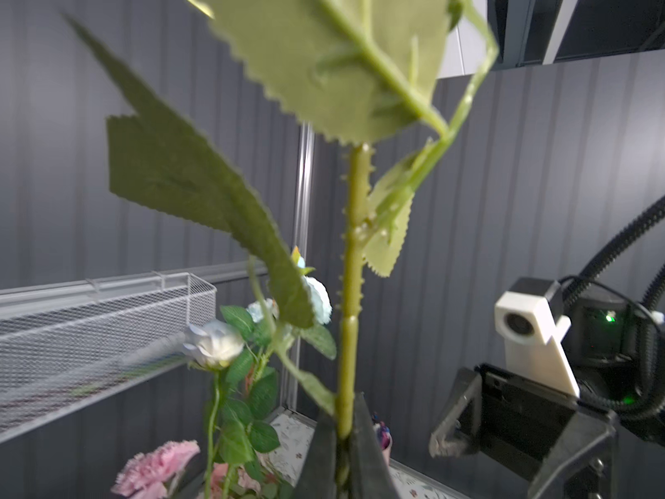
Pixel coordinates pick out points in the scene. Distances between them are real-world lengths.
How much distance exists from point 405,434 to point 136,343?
698 mm

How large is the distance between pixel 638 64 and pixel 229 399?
86.3 cm

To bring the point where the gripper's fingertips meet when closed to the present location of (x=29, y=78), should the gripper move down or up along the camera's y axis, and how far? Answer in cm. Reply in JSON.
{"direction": "up", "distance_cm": 25.3}

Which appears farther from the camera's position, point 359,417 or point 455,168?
point 455,168

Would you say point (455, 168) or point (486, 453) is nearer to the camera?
point (486, 453)

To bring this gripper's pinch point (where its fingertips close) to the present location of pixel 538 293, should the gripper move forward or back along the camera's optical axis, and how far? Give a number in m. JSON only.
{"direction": "forward", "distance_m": 0.104}

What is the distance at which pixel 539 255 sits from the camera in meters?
0.598

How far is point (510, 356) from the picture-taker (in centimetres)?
23.1

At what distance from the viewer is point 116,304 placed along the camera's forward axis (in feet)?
1.466

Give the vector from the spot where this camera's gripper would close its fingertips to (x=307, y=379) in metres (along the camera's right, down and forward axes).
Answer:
(-0.012, -0.007, 0.003)

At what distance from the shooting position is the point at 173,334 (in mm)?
485

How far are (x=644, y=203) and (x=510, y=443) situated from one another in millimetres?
582

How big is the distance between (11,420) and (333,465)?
0.439m

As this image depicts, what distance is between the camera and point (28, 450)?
0.408m

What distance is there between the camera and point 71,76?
398mm

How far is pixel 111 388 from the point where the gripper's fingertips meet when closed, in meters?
0.426

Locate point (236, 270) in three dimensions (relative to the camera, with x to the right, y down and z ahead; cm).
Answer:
(-23.3, 4.8, 68.8)

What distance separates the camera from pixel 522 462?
214 millimetres

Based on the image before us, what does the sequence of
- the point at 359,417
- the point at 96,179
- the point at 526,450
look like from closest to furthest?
the point at 359,417, the point at 526,450, the point at 96,179

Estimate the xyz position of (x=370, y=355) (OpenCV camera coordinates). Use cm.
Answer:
(11.1, 28.9, 80.9)

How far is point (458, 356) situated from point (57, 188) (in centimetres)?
82.5

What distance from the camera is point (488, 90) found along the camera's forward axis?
622 mm

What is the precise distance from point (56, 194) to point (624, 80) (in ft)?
3.184

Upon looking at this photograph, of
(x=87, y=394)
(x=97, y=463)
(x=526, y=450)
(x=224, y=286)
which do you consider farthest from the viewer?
(x=224, y=286)

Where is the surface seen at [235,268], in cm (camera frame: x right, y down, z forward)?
(-23.2, 4.2, 68.3)

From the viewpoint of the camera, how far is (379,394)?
803 mm

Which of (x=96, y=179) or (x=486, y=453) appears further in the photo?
(x=96, y=179)
